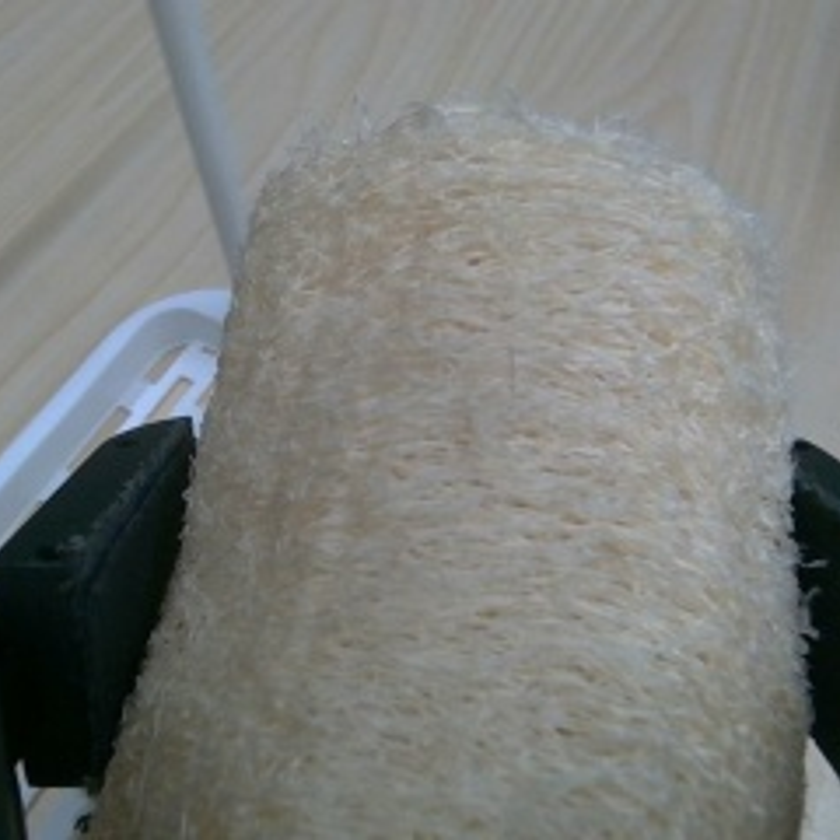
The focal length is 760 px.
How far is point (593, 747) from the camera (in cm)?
5.5
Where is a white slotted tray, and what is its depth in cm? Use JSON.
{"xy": [141, 379], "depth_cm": 20.9}
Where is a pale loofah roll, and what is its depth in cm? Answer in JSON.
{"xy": [477, 656], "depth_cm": 5.6}
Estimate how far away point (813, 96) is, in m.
0.27
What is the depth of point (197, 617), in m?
0.07
